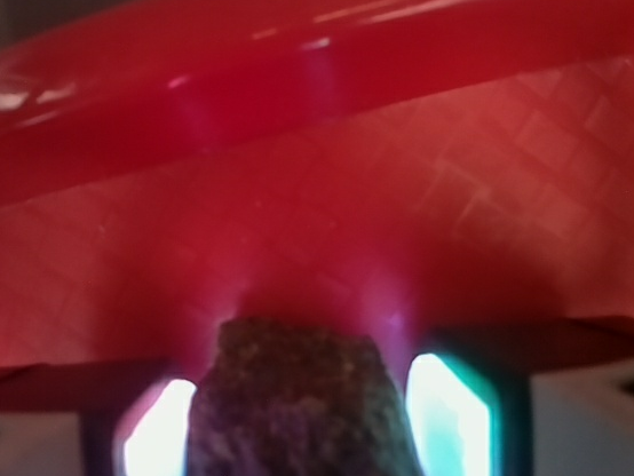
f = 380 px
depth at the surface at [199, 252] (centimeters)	7
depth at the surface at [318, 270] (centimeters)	7
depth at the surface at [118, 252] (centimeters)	7
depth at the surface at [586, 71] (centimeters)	6
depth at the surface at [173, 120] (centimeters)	6
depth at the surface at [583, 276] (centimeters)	7
